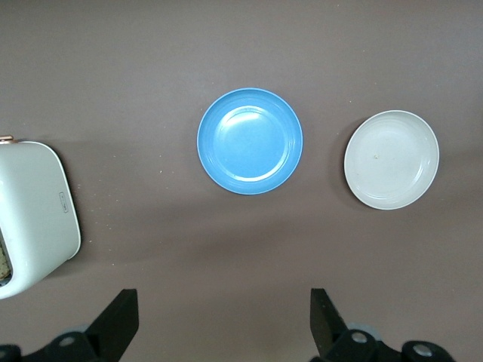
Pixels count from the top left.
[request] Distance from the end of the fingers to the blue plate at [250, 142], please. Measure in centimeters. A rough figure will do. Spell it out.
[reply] Forty-two centimetres.
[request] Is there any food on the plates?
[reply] No, the plates are empty.
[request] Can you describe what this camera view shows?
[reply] A blue plate and a white plate sit apart on a plain grey-brown surface, seen from above. A pale, rounded appliance that looks like a toaster is partly in view at the left edge. Two black gripper fingers reach in from the bottom of the picture.
